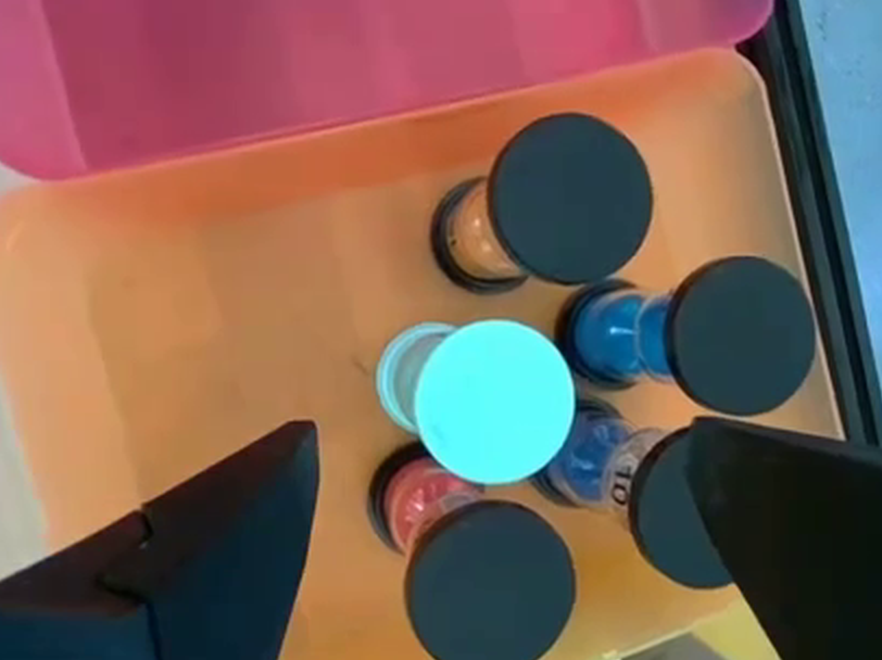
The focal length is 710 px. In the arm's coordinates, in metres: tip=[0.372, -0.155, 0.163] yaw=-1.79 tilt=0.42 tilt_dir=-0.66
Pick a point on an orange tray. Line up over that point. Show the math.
Orange tray: pixel (200, 283)
Going straight down, the gripper lands at: (430, 410)
Gap right in the picture ≈ -0.072 m
Gap up in the picture ≈ 0.041 m
Picture right, in the arm's axes = (cos(yaw), sin(yaw)) = (cos(-1.79), sin(-1.79)) = (-0.217, -0.976)
Picture up, in the arm's axes = (-sin(yaw), cos(yaw)) = (0.976, -0.217)
Move = gap right * picture right + gap up * picture up = -0.072 * (-0.217, -0.976) + 0.041 * (0.976, -0.217) = (0.056, 0.061) m
Target = tip + move = (0.372, -0.155) + (0.056, 0.061) = (0.428, -0.094) m
Distance to move = sqrt(0.056^2 + 0.061^2) = 0.083 m
Lined up before the move (within 0.02 m)? 0.083 >= 0.02, so no
